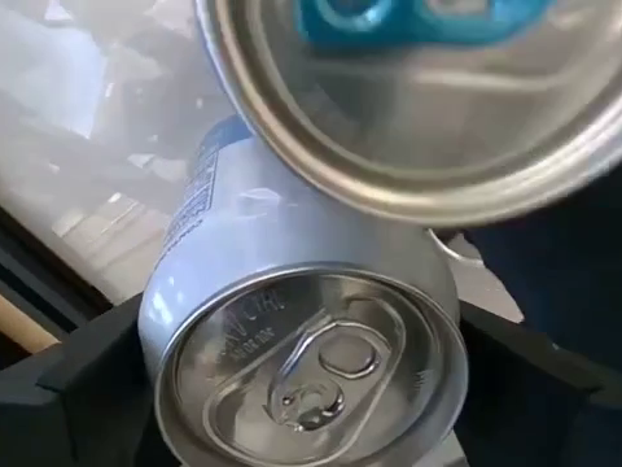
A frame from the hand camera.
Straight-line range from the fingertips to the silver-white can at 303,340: 1.7 in.
